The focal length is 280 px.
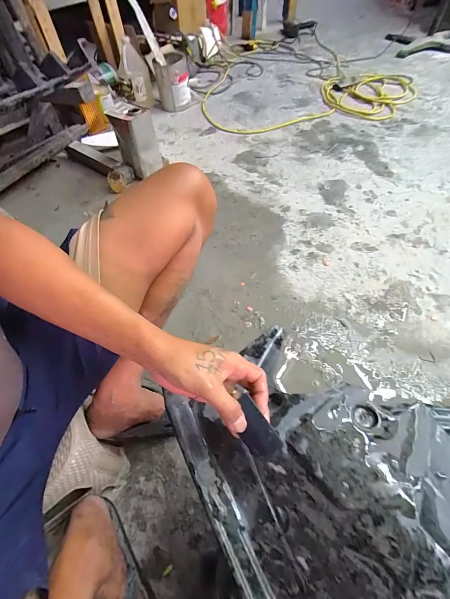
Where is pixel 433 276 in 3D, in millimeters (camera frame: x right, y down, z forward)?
(573, -65, 823)

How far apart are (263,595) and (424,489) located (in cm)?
21.9

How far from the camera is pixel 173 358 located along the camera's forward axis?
29.8 cm

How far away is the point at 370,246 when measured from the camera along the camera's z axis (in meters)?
0.889

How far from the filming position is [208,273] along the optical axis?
0.845 m

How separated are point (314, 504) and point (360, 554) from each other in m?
0.057

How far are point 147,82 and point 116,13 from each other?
0.332m

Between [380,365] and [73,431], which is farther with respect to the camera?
[380,365]

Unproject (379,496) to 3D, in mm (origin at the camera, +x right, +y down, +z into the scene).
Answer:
(172, 223, 336)

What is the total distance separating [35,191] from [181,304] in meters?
0.899

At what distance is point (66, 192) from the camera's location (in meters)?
1.161

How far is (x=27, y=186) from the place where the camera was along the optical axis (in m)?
1.125

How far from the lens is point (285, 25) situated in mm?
2037

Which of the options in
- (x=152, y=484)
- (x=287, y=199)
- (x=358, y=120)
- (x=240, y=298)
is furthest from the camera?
(x=358, y=120)

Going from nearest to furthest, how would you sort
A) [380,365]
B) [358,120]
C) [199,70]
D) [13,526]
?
[13,526] → [380,365] → [358,120] → [199,70]

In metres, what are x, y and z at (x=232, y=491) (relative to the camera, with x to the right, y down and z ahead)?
(0.006, 0.237, 0.355)

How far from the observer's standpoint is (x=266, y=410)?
0.339m

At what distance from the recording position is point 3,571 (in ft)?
0.841

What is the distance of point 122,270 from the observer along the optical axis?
39.8 cm

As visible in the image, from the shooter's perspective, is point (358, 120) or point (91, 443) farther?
point (358, 120)

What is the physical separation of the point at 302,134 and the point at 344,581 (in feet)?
4.633

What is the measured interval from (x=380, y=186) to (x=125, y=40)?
132.5cm
